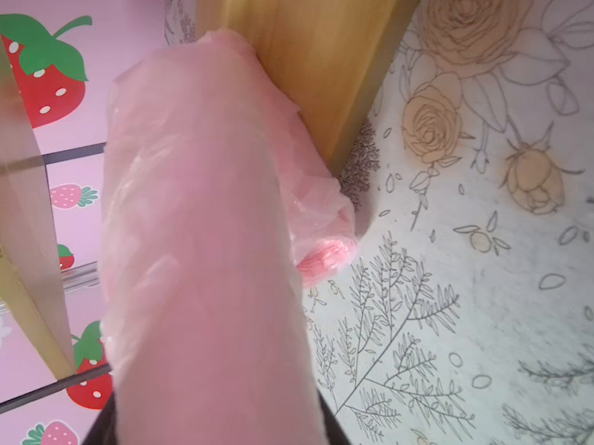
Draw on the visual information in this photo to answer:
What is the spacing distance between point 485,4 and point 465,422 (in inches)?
6.26

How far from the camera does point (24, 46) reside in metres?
0.389

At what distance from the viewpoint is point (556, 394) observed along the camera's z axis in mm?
157

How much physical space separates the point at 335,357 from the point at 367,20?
200 mm

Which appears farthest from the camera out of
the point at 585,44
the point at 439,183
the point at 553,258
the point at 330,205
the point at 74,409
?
the point at 74,409

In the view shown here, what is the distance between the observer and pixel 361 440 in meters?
0.279

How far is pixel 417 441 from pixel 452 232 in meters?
0.117

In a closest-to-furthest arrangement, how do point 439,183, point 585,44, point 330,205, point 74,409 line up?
point 585,44, point 439,183, point 330,205, point 74,409

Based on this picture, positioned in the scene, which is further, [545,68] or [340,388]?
[340,388]

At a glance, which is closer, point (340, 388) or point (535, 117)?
point (535, 117)

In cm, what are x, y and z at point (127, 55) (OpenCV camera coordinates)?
(-22.8, -21.1, 46.8)

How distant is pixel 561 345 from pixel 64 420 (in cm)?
80.0

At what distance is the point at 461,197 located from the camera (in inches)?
6.41

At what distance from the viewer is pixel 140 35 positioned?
45.6cm

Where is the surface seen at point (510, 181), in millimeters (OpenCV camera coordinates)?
(68, -14, 146)

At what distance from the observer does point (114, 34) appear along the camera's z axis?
0.436 m

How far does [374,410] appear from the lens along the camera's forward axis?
0.258 metres

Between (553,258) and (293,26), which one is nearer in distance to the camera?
(553,258)

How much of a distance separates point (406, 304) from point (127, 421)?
6.19 inches

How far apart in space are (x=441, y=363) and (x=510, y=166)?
0.093 meters

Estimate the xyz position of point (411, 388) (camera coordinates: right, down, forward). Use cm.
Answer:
(5.4, 7.7, 22.1)

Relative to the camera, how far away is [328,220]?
0.197 m

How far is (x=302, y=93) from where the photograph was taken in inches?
8.26
